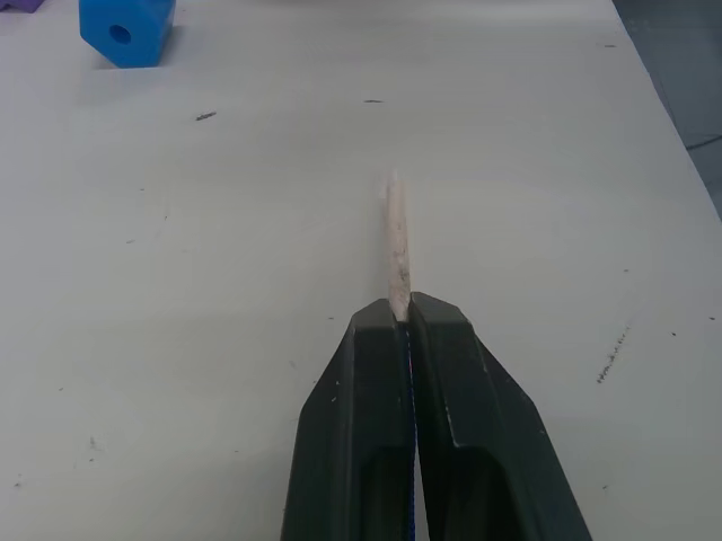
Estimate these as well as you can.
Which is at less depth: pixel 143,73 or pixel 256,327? pixel 256,327
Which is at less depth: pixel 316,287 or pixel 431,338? pixel 431,338
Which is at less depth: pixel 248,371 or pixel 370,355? pixel 370,355
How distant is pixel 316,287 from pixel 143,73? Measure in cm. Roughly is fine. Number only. 13
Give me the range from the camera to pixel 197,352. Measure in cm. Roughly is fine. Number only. 12
